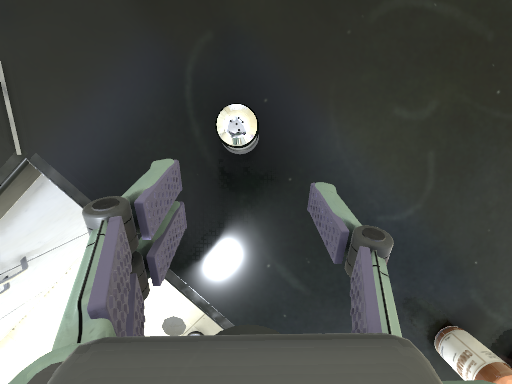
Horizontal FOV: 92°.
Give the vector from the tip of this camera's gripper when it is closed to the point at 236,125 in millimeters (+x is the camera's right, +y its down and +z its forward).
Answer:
(-9, -57, 47)

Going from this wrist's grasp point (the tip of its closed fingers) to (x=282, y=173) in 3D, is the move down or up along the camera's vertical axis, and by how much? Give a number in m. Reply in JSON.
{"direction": "up", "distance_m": 0.029}

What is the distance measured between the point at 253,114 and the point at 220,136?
0.098 feet

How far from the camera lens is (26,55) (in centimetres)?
24.7

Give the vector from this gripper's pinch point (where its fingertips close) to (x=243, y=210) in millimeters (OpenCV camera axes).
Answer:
(-9, 12, 146)

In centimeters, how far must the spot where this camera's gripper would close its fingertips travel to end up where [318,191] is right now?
4.0

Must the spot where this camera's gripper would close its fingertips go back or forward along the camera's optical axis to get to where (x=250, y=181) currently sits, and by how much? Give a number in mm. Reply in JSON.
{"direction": "forward", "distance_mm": 141}

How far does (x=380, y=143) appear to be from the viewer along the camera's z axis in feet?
0.896

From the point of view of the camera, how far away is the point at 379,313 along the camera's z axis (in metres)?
0.067

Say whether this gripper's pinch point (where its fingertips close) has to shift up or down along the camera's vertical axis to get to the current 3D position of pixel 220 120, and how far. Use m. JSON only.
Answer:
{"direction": "up", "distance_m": 0.062}

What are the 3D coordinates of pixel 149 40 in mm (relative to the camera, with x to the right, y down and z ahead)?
(-108, -154, 249)

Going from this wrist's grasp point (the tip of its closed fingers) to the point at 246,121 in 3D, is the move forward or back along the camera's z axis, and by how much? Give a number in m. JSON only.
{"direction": "forward", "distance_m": 0.048}

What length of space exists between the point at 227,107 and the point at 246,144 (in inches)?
1.20

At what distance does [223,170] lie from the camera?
0.271m

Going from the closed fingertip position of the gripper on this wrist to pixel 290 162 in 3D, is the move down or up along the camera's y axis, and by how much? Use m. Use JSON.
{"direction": "up", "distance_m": 0.042}

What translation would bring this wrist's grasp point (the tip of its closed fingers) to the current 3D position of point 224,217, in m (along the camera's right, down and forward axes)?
(-0.031, 0.020, 0.146)

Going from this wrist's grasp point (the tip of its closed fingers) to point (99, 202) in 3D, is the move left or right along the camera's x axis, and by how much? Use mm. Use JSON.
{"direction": "left", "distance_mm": 51}

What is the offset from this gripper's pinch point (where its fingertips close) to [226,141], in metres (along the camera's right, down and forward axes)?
(-0.017, -0.047, 0.054)

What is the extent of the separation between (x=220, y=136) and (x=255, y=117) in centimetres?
3.0

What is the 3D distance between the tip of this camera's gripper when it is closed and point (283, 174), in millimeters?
149
